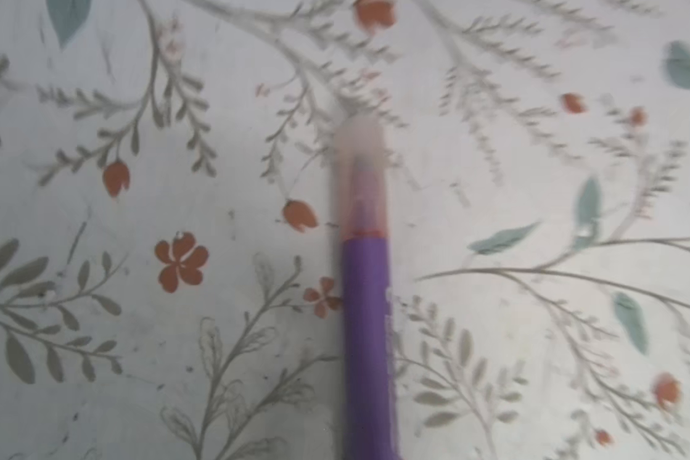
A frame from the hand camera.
Grasp planning: width of the translucent pen cap at (359, 145)? 1.6 cm, roughly.
Depth estimate for the translucent pen cap at (359, 145), please. Maybe 13.9 cm.
What distance separates the purple pen at (372, 430) from the camera? 11.9 cm.
